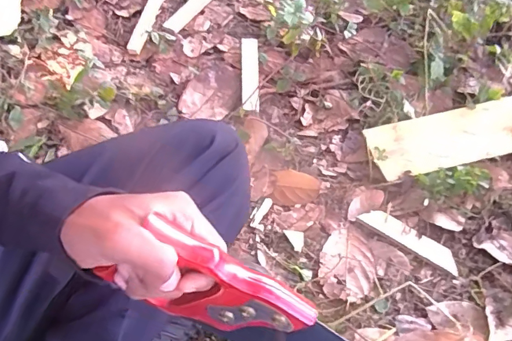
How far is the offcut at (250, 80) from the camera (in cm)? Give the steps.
Edges: (249, 38), (250, 111)
True size ≈ 14.4 cm
Apparent size = sqrt((250 - 249)^2 + (111 - 38)^2) = 73 px
Focal length ≈ 430 px
Distance from the camera = focal length * true size / apparent size = 430 * 14.4 / 73 = 84.8 cm
